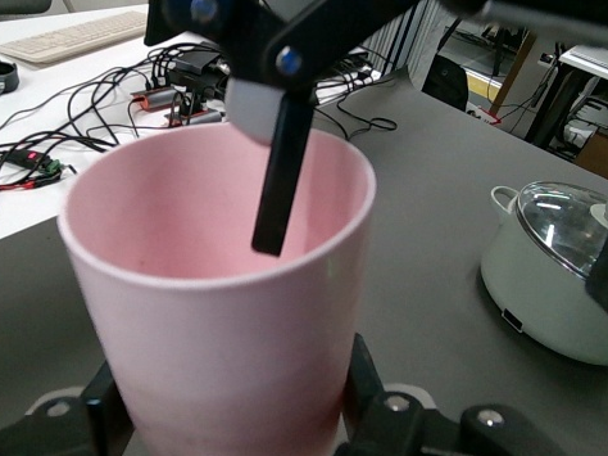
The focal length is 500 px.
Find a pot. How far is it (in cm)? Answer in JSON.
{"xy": [543, 252], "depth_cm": 60.9}
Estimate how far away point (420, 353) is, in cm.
61.6
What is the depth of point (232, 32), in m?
0.105
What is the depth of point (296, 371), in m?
0.096
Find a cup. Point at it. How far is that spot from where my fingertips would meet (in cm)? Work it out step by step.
Where the fingertips would meet: pixel (243, 378), depth ≈ 16.4 cm
Cup: pixel (226, 339), depth ≈ 8.5 cm
Forward = object depth - fingertip depth = 8.5 - 16.4 = -7.9 cm
Right of the fingertips ≈ 0.2 cm
Down from the fingertips ≈ -3.7 cm
Total distance = √(forward² + right² + down²) = √((-7.9)² + 0.2² + (-3.7)²) = 8.7 cm
